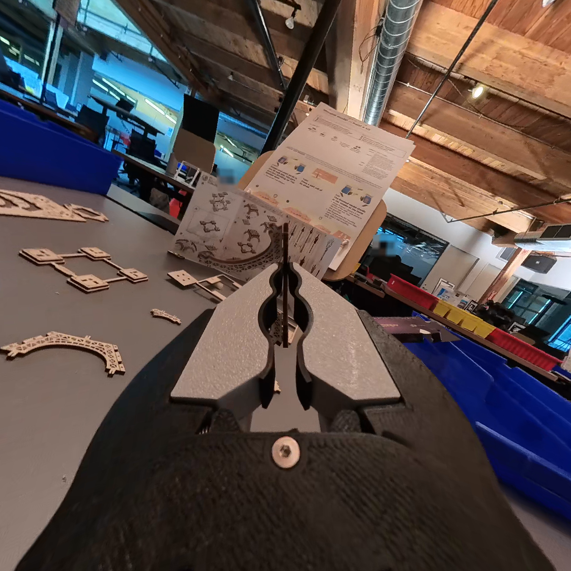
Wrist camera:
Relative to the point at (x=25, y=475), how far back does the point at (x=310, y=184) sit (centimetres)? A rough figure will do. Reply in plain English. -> The additional distance from the camera to the point at (x=310, y=184), beyond the point at (x=25, y=475), is 46 centimetres.
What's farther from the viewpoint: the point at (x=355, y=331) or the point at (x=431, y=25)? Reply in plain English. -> Of the point at (x=355, y=331) and the point at (x=431, y=25), the more remote from the camera is the point at (x=431, y=25).
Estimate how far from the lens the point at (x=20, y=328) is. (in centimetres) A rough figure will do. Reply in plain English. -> The distance between the camera and the point at (x=20, y=328) comes out to 17 centimetres.
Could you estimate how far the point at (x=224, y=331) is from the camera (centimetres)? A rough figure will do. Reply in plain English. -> The range from the camera to the point at (x=224, y=331) is 8 centimetres.
